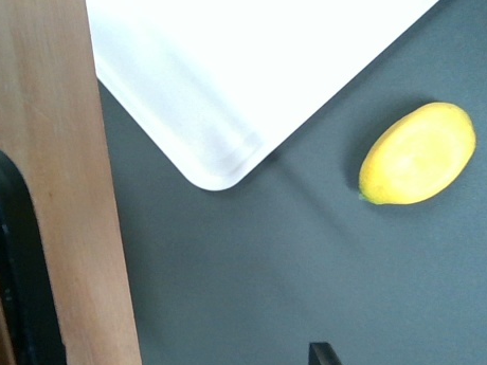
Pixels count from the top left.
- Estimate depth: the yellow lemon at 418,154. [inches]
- ~10.8 in
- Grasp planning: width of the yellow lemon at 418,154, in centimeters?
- ~5.7 cm
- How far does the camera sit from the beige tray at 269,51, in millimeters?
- ~321 mm
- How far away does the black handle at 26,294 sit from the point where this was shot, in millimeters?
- ~111 mm
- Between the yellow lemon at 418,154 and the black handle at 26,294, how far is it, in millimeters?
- ~258 mm
